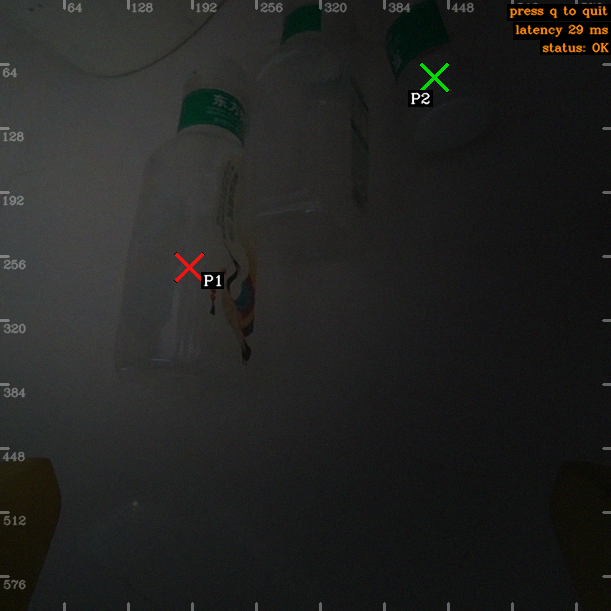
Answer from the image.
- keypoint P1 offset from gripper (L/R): 0.055 metres to the left
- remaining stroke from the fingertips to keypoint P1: 0.154 metres
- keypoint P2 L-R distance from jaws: 0.060 metres to the right
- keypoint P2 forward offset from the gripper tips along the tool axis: 0.183 metres
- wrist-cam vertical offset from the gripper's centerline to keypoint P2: 0.063 metres up
